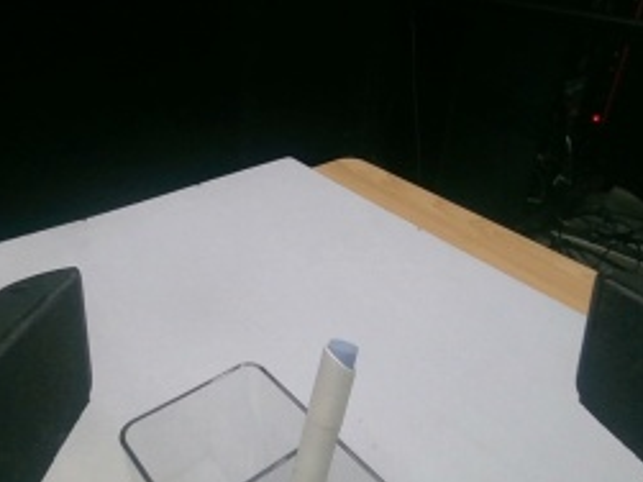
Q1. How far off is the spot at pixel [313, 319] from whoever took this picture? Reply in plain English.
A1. Judging by eye, the spot at pixel [313, 319] is 41.5 cm from the camera.

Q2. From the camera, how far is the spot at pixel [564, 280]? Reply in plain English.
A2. Along the camera's viewing axis, the spot at pixel [564, 280] is 50.9 cm out.

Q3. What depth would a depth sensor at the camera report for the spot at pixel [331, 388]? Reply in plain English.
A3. The range from the camera to the spot at pixel [331, 388] is 18.7 cm.

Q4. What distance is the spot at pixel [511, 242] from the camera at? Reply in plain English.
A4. The range from the camera to the spot at pixel [511, 242] is 56.2 cm.

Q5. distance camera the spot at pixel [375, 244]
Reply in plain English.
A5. The distance from the camera to the spot at pixel [375, 244] comes out to 50.9 cm.

